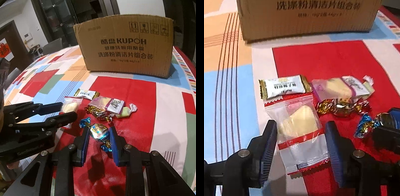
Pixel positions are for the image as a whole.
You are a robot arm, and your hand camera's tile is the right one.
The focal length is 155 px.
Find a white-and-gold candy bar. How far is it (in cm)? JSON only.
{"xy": [283, 86], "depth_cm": 16.6}
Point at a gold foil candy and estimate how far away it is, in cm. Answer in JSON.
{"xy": [340, 107], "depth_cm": 14.8}
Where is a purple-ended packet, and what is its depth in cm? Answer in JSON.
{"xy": [343, 86], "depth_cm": 16.3}
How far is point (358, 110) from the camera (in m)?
0.16
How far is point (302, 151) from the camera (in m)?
0.11
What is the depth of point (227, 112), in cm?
15.2
